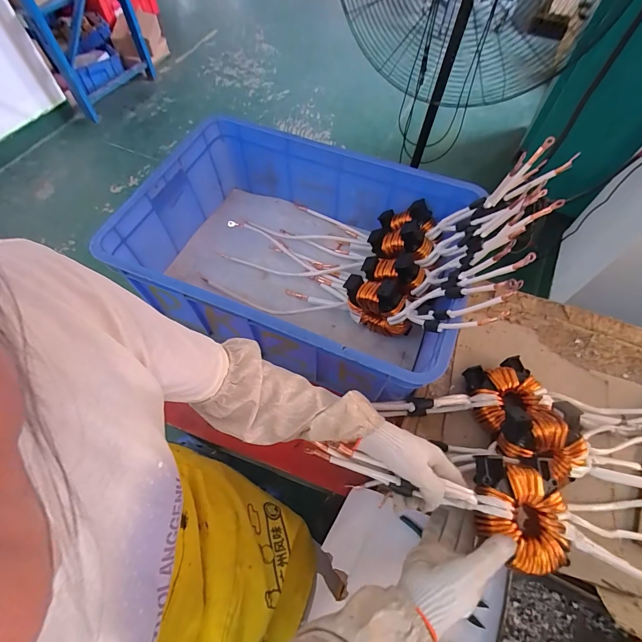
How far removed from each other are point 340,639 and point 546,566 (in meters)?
0.271

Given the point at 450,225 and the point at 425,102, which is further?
the point at 425,102

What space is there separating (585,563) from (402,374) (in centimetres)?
36.2

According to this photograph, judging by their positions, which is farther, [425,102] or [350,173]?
[425,102]

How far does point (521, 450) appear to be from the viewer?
50.1cm

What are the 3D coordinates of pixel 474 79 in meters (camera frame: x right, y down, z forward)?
(0.505, -0.796, 1.151)

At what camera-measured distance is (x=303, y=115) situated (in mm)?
2336

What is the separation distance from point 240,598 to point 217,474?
0.163 m

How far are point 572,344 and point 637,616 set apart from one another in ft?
1.336

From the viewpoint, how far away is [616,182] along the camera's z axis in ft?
3.925

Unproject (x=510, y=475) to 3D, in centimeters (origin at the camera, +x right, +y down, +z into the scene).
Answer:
(24.7, 20.1, 45.5)

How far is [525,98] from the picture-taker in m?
2.153

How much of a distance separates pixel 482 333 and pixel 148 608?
63.9 cm

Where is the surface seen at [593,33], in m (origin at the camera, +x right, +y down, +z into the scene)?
(0.938, -0.989, 1.202)

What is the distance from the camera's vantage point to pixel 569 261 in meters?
1.406

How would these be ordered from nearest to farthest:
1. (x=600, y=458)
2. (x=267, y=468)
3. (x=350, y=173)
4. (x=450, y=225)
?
(x=600, y=458) → (x=450, y=225) → (x=350, y=173) → (x=267, y=468)

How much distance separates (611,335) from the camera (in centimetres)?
66.4

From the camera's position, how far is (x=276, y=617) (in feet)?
1.561

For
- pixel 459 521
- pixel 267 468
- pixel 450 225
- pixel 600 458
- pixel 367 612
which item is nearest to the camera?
pixel 367 612

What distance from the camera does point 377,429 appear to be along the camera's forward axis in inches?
17.33

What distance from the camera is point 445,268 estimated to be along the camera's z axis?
1.989ft

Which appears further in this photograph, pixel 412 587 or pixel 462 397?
pixel 462 397

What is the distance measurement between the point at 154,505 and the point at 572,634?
1.787 feet
